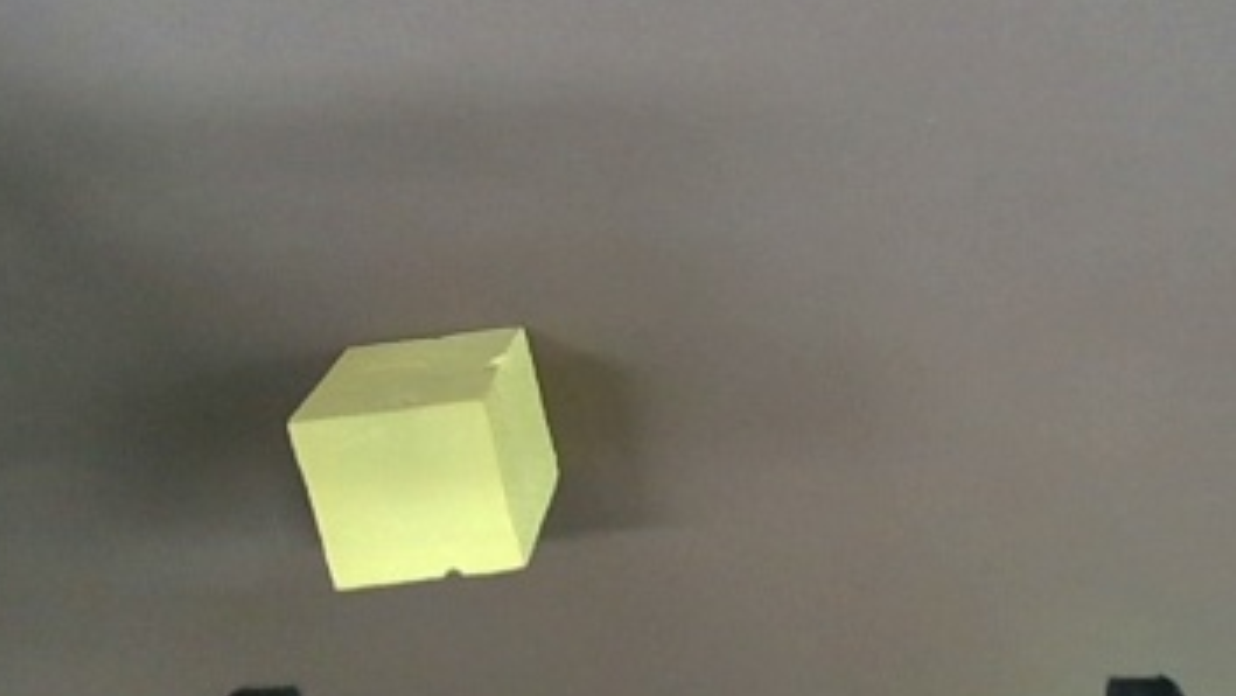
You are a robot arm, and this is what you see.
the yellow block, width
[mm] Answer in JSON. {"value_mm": 80}
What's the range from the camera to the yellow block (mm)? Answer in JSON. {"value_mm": 403}
